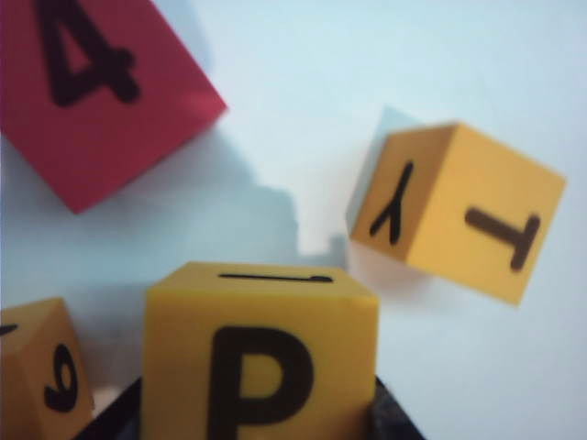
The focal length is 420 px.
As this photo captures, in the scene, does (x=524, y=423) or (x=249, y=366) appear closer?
(x=249, y=366)

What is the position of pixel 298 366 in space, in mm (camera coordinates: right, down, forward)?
(-1, 30, 86)

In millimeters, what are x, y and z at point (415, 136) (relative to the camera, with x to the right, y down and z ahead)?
(44, -33, 161)

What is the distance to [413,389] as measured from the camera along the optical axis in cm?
20.7

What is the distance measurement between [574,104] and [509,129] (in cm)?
4.1

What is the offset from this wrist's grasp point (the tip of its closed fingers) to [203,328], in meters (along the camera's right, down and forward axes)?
(-0.010, -0.016, -0.011)

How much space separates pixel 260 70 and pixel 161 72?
0.207ft

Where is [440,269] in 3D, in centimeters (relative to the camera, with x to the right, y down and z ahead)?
(4.8, 1.7, 14.4)

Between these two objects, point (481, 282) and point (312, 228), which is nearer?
point (481, 282)

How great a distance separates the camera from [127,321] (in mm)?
166

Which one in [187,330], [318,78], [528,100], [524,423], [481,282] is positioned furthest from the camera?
[524,423]

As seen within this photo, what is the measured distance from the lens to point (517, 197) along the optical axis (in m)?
0.147

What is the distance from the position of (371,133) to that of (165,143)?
9.8 cm

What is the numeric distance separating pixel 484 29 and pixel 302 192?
0.112 metres

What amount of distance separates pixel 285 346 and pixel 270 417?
15 mm

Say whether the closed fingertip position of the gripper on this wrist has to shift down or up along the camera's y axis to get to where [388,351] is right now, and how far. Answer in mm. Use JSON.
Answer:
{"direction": "down", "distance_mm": 25}

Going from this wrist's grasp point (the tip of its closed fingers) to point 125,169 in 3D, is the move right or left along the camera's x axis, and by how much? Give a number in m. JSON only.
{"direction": "left", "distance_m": 0.038}

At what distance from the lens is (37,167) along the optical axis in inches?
4.17

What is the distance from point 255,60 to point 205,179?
51 millimetres

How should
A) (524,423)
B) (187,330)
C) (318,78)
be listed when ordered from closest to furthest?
1. (187,330)
2. (318,78)
3. (524,423)

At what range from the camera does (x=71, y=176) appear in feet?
0.356

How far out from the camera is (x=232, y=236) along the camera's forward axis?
0.567 ft

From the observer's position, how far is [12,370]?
0.363 feet

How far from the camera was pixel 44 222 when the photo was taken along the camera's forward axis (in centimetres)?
15.4

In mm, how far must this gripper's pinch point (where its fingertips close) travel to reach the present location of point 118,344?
96

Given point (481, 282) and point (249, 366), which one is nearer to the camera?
point (249, 366)

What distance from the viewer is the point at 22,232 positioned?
0.499ft
